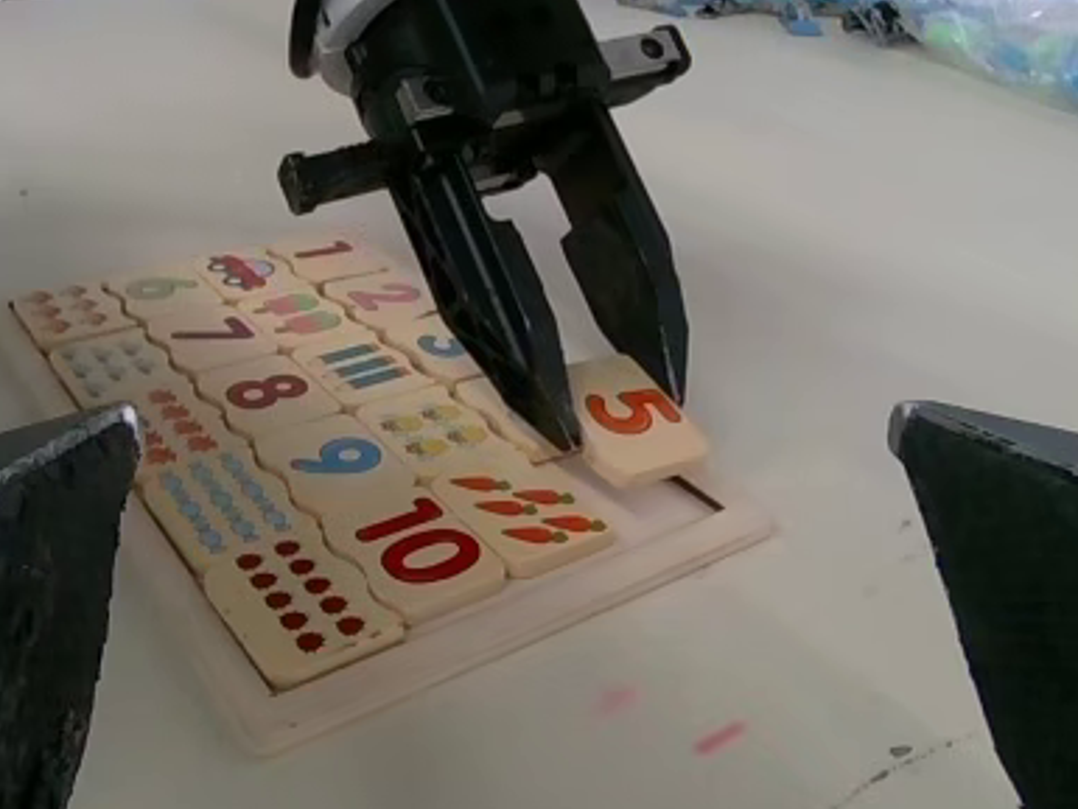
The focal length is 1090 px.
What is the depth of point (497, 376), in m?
0.25
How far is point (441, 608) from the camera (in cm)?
21.4
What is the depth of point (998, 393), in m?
0.30
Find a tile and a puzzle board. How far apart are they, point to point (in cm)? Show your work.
Tile: at (295, 603), depth: about 21.4 cm
Puzzle board: at (351, 538), depth: about 23.0 cm
Gap in the image plane: about 1.4 cm
Depth gap = 23.0 - 21.4 = 1.6 cm
Total distance = sqrt(gap in the image plane^2 + depth gap^2) = sqrt(1.4^2 + 1.6^2) = 2.1 cm
